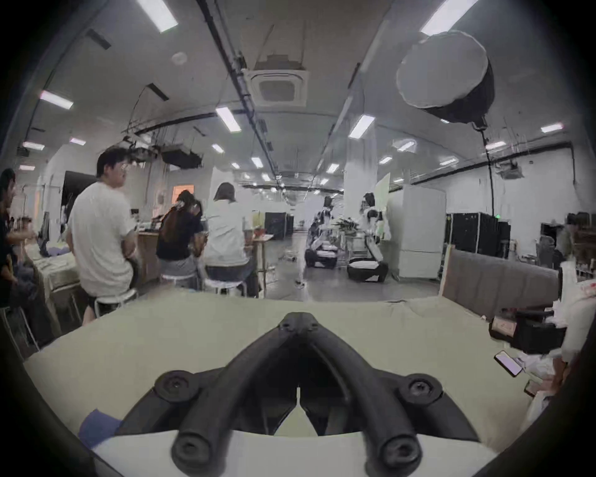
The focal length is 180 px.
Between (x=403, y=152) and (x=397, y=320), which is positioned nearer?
(x=397, y=320)

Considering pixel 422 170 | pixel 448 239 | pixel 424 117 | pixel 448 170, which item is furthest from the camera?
pixel 422 170

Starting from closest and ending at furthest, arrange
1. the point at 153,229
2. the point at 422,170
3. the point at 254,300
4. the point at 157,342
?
the point at 157,342
the point at 254,300
the point at 153,229
the point at 422,170

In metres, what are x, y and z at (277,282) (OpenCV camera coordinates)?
(-0.317, 0.669, 2.645)

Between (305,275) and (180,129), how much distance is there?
7.221 m

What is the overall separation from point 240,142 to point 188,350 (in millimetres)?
7679

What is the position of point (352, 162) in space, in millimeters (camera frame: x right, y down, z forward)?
(1865, -2666, 5575)

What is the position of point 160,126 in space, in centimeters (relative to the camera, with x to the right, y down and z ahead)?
(-409.1, -333.4, 344.3)

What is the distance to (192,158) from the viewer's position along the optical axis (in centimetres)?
540.9

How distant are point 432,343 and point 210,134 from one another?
8353mm

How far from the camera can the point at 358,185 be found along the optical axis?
559.6cm

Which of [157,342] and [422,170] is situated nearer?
[157,342]

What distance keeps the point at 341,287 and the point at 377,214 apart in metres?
1.304

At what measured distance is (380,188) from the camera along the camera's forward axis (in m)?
3.700

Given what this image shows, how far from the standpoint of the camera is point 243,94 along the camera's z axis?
278.3 centimetres

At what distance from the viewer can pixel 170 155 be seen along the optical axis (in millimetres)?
4802

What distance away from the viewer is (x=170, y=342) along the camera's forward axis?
0.462 metres

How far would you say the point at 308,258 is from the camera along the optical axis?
3.678 m

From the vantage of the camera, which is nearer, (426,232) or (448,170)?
(426,232)

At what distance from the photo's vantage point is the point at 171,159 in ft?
16.587

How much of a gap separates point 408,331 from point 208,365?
32.29 inches

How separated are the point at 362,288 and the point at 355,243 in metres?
1.397

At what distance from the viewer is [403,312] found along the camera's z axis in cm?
82.2
